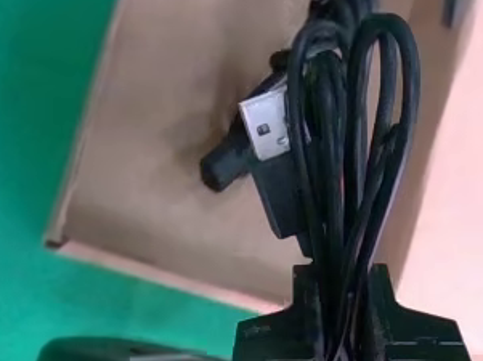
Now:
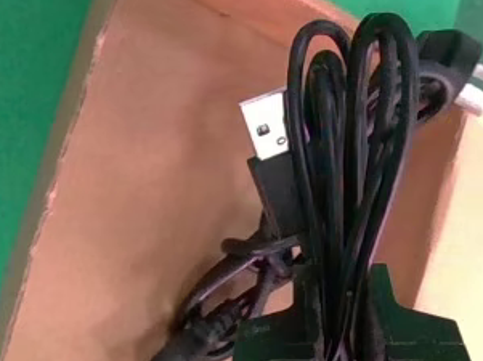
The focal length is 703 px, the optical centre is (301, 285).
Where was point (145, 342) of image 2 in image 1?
[205, 145]
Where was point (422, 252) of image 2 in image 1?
[447, 75]
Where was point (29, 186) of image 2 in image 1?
[109, 6]
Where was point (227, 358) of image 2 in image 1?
hidden
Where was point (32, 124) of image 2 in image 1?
out of view
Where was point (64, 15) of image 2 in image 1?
out of view
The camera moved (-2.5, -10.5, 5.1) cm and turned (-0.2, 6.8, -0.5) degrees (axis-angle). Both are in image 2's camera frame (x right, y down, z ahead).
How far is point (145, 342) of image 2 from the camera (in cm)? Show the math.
Match in image 1: (205, 145)
Lens distortion: small
Without the rotation = (205, 145) rotated by (0.2, -6.8, 0.5) degrees = (119, 138)
Shift in y = 138 − 342 = -204 px
Pixels from centre = 138 − 285 = -147 px
Depth = (focal length × move down − pixels from centre × move ahead) ÷ shift = (703 × (-10.5) − (-147) × 5.1) ÷ (-204) = (-7381.5 − (-749.7)) ÷ (-204) = -6631.8 ÷ (-204) = 32.5 cm
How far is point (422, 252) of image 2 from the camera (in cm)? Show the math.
Match in image 1: (447, 75)
Lens distortion: small
Without the rotation = (447, 75) rotated by (0.2, -6.8, 0.5) degrees = (364, 77)
Shift in y = 77 − 252 = -175 px
Pixels from centre = 77 − 285 = -208 px
Depth = (focal length × move down − pixels from centre × move ahead) ÷ shift = (703 × (-10.5) − (-208) × 5.1) ÷ (-175) = (-7381.5 − (-1060.8)) ÷ (-175) = -6320.7 ÷ (-175) = 36.1 cm
